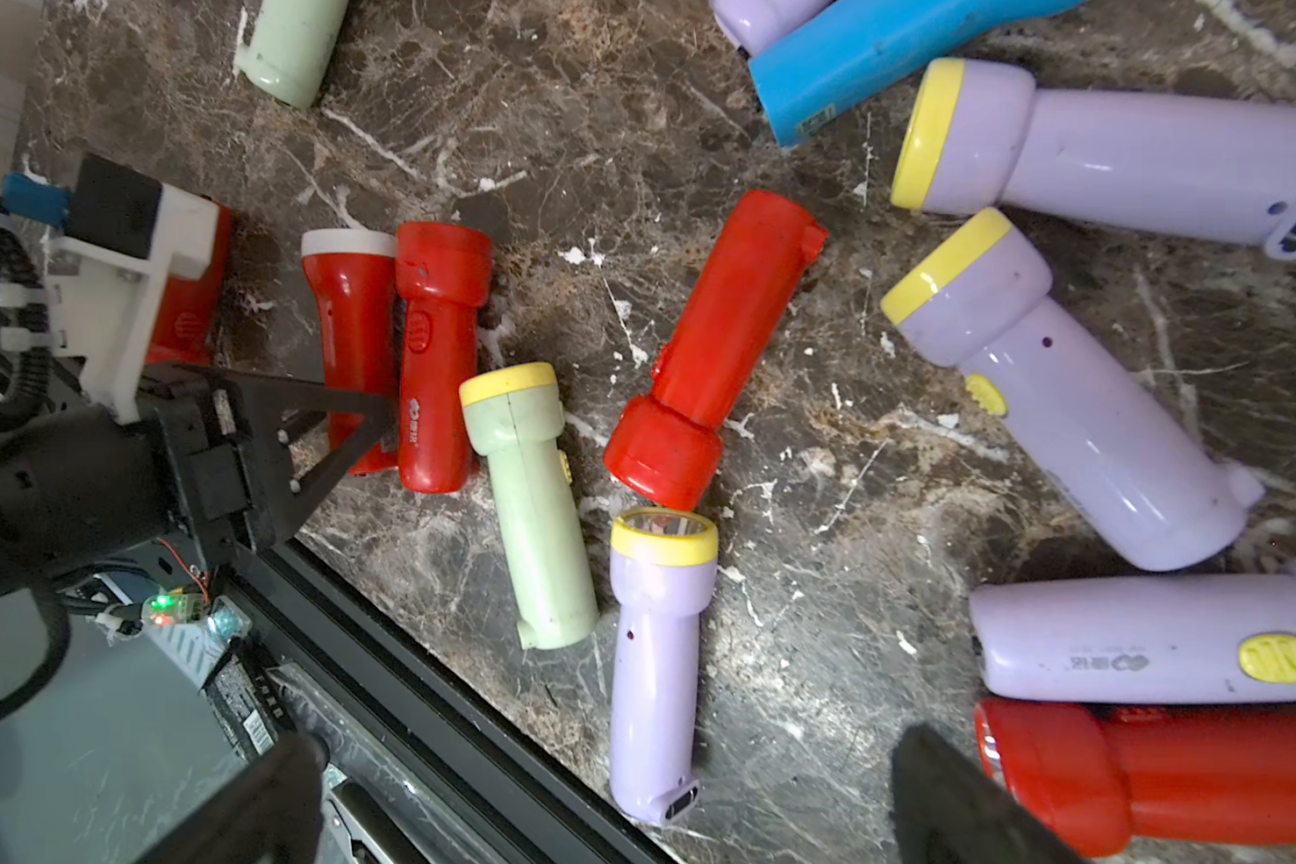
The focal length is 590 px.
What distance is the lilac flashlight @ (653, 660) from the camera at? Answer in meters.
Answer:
0.242 m
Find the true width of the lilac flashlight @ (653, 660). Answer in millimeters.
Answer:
36 mm
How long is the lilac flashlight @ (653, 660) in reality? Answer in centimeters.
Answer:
12.8 cm
